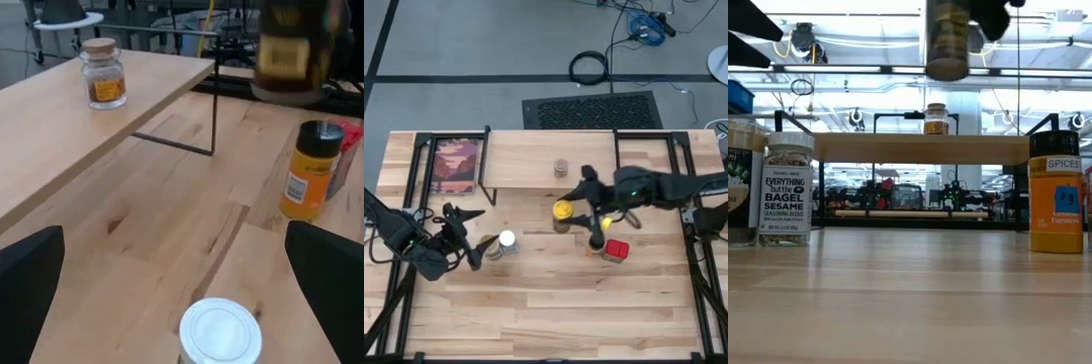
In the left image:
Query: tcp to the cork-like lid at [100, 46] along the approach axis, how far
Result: Roughly 22.6 centimetres ahead of the tips.
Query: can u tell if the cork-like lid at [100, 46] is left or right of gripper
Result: I'm going with left.
